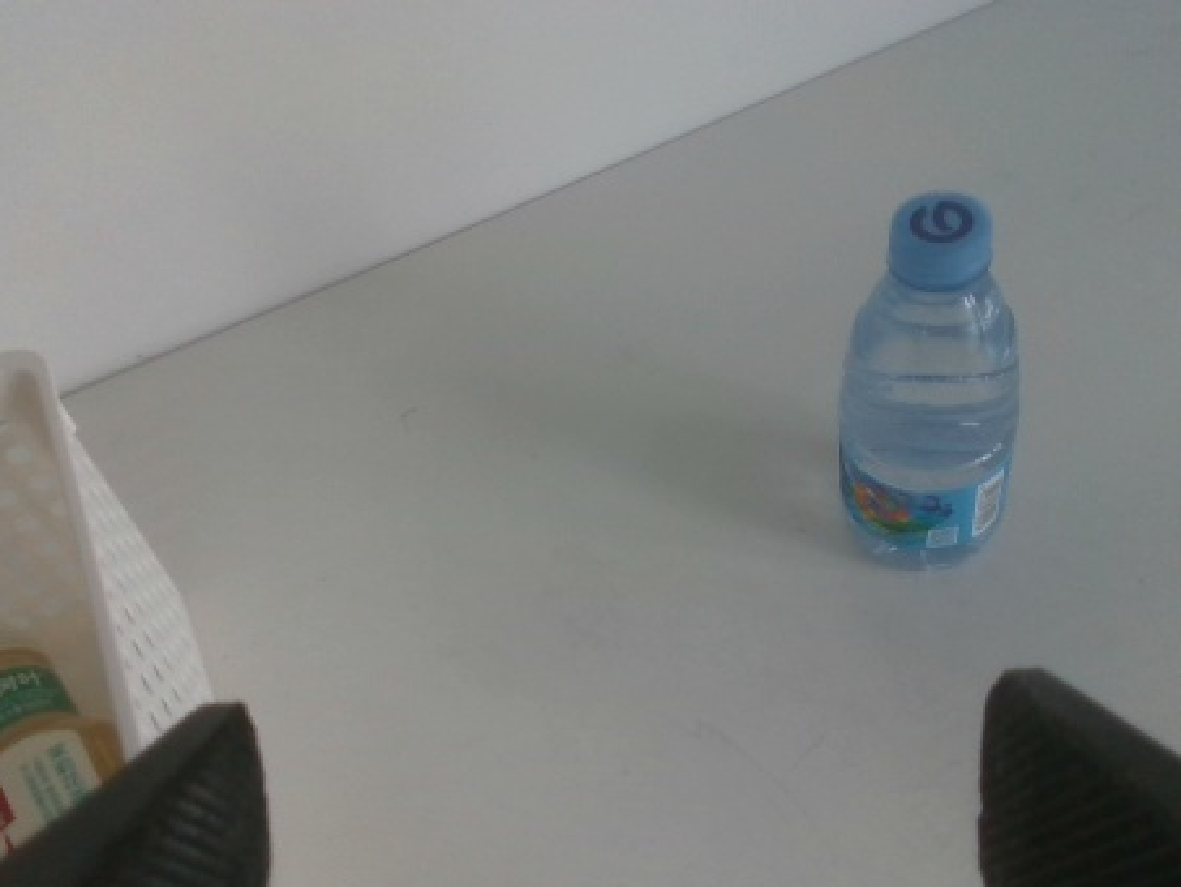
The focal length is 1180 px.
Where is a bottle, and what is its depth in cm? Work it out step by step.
Location: (929, 387)
Endpoints: (843, 380), (1018, 380)
Span in pixels = 1018 - 843 = 175 px
Actual span ~ 5.9 cm
Distance = focal length * actual span / span in pixels = 1180 * 5.9 / 175 = 39.8 cm
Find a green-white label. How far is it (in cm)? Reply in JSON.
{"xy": [19, 692], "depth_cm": 45.9}
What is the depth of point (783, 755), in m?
0.443
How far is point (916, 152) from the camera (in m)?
0.629
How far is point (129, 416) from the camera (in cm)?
62.7
